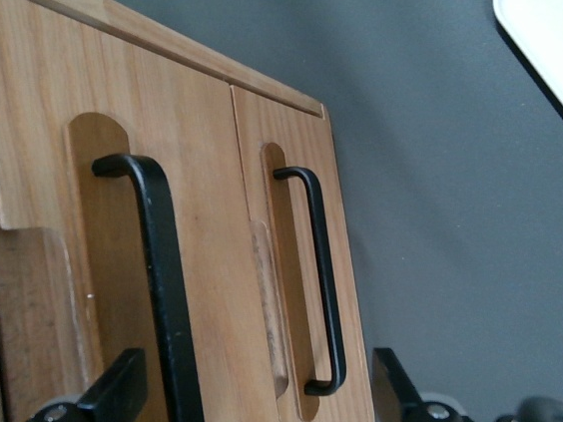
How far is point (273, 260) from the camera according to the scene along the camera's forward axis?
267 mm

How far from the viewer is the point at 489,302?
0.336 metres

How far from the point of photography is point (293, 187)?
305 millimetres

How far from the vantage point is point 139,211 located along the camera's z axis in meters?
0.142

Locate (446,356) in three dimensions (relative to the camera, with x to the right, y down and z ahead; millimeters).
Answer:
(155, 137, 356)

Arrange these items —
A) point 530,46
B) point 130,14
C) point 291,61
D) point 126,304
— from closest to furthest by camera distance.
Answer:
point 126,304, point 130,14, point 530,46, point 291,61

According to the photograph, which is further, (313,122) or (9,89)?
(313,122)

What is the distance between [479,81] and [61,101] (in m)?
0.322

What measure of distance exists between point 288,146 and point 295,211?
0.055 m

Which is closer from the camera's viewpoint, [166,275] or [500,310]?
[166,275]

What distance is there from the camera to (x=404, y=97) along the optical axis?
1.200 ft

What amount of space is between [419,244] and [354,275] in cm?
7.4

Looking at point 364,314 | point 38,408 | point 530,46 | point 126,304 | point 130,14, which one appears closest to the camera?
point 38,408

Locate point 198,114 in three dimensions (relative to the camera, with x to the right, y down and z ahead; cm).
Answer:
(-4.8, -5.6, 22.5)

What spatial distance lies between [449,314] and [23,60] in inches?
14.23

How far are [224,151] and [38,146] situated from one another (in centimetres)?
11.2

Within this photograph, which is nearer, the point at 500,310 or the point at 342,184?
the point at 500,310

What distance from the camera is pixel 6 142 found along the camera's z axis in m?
0.134

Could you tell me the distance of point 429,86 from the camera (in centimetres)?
35.4

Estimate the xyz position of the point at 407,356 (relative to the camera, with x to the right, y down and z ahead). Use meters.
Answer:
(0.124, 0.144, 0.374)

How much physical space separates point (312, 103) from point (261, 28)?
0.132 metres

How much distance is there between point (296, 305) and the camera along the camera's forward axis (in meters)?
0.280

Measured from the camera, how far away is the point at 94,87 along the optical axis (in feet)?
0.553
